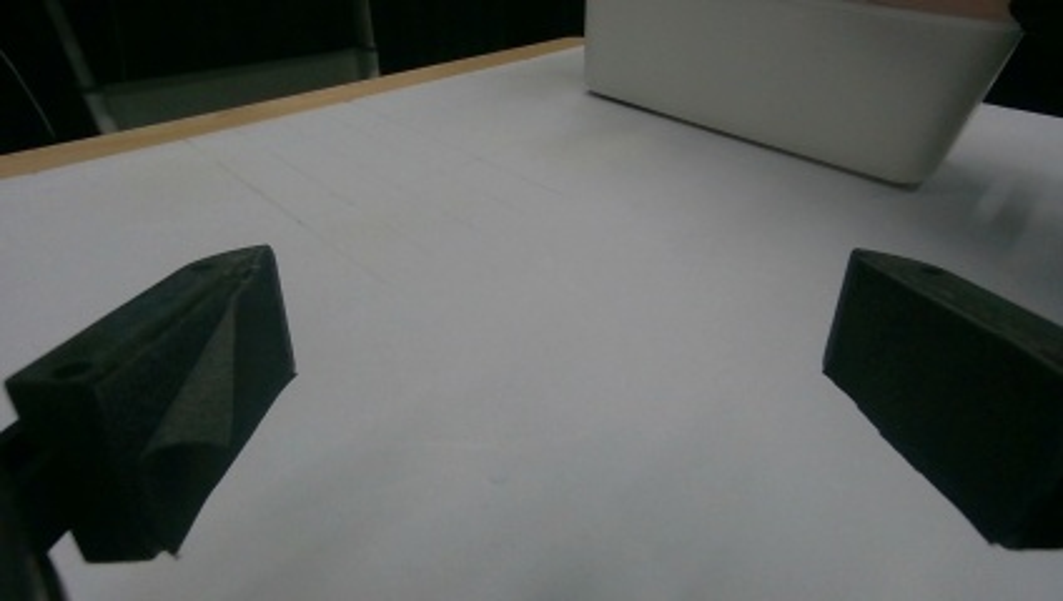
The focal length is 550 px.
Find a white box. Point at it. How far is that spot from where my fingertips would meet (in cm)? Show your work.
Where the fingertips would meet: pixel (556, 277), depth ≈ 10.8 cm
White box: pixel (780, 76), depth ≈ 34.3 cm
Ahead = object depth - fingertip depth = 34.3 - 10.8 = 23.5 cm
Right of the fingertips ≈ 15.3 cm
Down from the fingertips ≈ -13.8 cm
Total distance = sqrt(ahead^2 + right^2 + down^2) = sqrt(23.5^2 + 15.3^2 + (-13.8)^2) = 31.3 cm
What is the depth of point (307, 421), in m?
0.18
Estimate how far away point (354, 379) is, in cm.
19.3
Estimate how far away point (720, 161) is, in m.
0.36
